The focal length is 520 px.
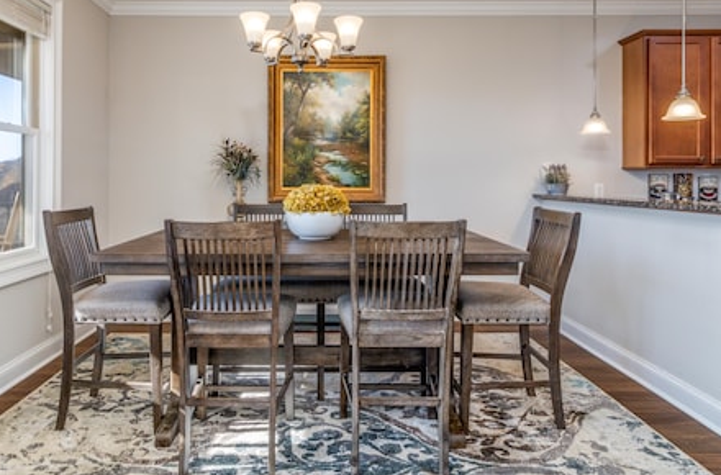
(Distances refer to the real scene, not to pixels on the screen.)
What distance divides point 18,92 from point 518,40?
12.6 ft

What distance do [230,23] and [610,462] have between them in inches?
154

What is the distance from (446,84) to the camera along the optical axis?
4.36 metres

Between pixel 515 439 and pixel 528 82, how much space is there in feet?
9.98

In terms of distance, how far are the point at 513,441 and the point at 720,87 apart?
3424mm

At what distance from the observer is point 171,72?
4152mm

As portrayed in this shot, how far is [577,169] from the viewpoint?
14.9ft

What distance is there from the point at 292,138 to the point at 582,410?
2789 millimetres

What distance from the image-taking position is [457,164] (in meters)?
4.44

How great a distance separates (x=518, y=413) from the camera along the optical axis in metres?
2.74

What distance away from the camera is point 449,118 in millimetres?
4394

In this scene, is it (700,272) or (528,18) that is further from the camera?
(528,18)

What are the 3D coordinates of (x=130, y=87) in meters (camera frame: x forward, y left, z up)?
(4.13, 1.96, 1.27)

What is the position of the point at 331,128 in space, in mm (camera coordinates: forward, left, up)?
(4252, 248, 920)

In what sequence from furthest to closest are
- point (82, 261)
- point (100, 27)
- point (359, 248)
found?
point (100, 27), point (82, 261), point (359, 248)

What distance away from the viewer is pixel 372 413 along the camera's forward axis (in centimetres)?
267

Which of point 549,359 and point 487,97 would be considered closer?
point 549,359

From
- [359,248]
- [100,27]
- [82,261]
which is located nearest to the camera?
[359,248]

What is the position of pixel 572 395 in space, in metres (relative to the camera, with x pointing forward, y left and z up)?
(2.98, -1.13, -0.84)

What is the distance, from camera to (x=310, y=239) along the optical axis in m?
2.64

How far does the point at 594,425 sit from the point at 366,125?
2.66 m

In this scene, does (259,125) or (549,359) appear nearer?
(549,359)

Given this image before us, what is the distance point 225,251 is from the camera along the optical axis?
6.37 ft
